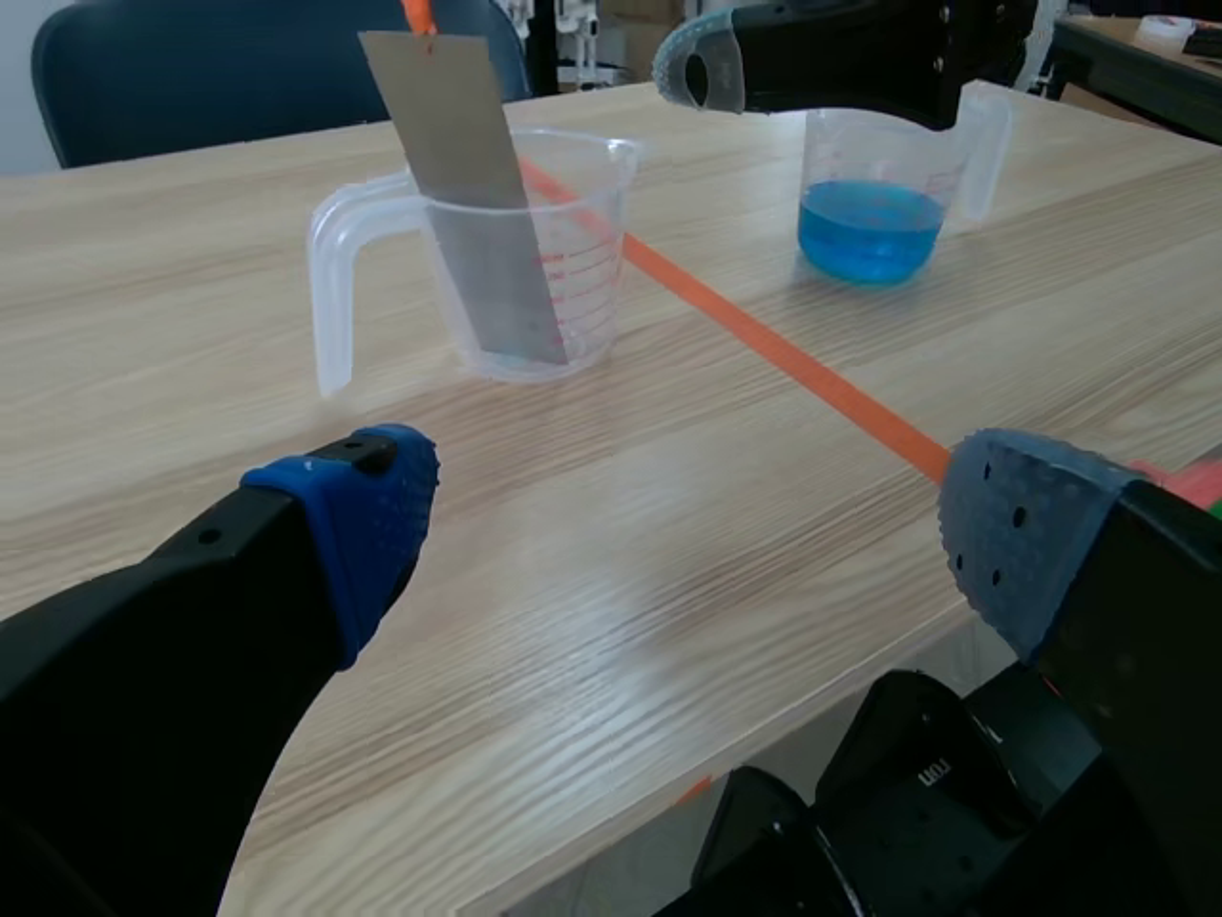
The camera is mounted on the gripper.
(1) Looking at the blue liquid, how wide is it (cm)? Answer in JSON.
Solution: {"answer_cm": 7.3}
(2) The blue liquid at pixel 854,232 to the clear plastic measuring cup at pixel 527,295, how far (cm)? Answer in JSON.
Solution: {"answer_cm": 19.9}
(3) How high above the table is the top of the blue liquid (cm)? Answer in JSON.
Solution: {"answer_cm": 5.3}
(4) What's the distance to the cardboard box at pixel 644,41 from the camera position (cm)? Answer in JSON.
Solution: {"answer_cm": 238.9}
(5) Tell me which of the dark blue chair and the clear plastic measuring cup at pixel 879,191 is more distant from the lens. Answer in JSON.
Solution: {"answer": "dark blue chair"}
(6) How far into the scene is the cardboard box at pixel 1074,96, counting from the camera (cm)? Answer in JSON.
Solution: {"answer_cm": 105.2}
